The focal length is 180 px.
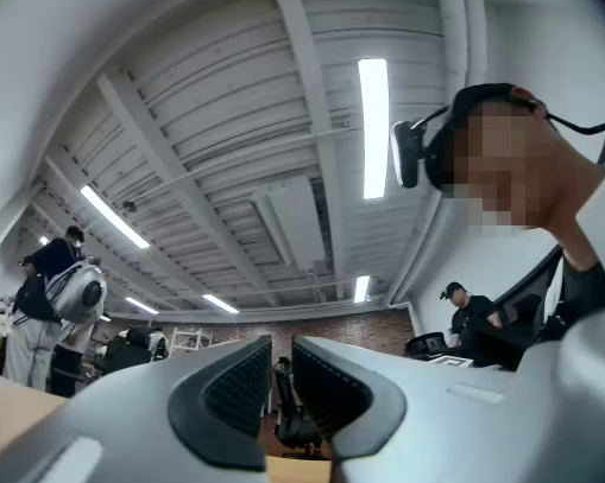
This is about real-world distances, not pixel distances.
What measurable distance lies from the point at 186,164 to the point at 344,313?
14.717ft

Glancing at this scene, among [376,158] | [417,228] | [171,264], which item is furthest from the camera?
[171,264]

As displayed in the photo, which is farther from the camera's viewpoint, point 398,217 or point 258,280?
point 258,280

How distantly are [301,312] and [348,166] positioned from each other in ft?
12.20

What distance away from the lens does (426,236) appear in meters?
2.55

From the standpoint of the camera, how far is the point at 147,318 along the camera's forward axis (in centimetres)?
421.1

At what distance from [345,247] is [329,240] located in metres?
0.38

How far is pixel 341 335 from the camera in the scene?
409.2cm

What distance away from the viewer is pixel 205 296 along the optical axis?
11.186 ft

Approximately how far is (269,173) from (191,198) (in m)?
1.01

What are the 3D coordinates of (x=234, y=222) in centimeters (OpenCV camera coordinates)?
(-104.3, -30.4, 264.1)

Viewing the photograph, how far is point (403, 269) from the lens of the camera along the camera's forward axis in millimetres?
3177

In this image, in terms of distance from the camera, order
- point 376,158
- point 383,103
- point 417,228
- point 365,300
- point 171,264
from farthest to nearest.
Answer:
point 365,300
point 171,264
point 417,228
point 376,158
point 383,103

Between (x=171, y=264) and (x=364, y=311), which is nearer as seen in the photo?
(x=171, y=264)

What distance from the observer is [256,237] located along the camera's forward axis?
2.95 metres

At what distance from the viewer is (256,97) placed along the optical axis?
4.753ft

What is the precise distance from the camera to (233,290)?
4.23 m

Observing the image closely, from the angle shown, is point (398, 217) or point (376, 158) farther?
point (398, 217)

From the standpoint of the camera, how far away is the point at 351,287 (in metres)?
4.10

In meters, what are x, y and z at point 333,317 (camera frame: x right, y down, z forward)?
(0.828, 1.966, 4.411)

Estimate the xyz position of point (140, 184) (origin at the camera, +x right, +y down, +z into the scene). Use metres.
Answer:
(-2.279, -0.864, 1.926)

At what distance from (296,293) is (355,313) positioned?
5.379 ft

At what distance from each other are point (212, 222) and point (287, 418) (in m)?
2.46
